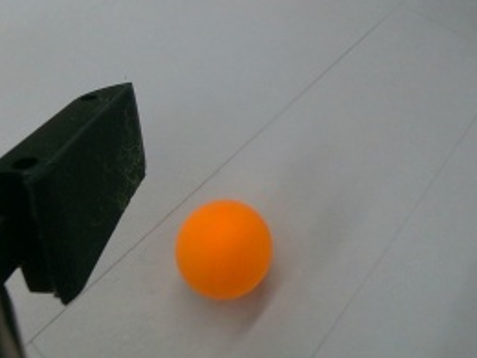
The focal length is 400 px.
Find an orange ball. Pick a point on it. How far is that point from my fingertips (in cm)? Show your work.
Where the fingertips would meet: pixel (305, 120), depth ~ 10.8 cm
Orange ball: pixel (224, 248), depth ~ 15.1 cm
Forward = object depth - fingertip depth = 15.1 - 10.8 = 4.3 cm
Right of the fingertips ~ -2.9 cm
Down from the fingertips ~ 4.7 cm
Straight-line distance = sqrt(forward**2 + right**2 + down**2) = sqrt(4.3**2 + (-2.9)**2 + 4.7**2) = 7.0 cm
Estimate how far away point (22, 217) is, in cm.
6.4
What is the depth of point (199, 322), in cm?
16.8
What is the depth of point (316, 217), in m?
0.199
